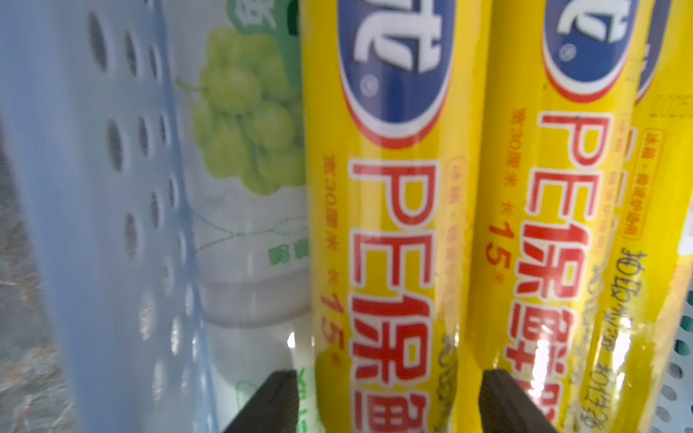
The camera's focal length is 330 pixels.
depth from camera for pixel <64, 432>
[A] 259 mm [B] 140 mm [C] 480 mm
B

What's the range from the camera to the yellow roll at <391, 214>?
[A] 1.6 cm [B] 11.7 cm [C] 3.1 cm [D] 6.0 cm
D

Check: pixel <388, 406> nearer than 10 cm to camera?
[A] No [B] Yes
B

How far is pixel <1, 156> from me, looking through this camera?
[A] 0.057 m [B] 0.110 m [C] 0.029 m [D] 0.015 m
B

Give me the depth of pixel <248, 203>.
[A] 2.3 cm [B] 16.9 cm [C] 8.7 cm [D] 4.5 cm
C

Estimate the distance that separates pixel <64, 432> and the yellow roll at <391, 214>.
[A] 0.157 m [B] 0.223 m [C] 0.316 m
A

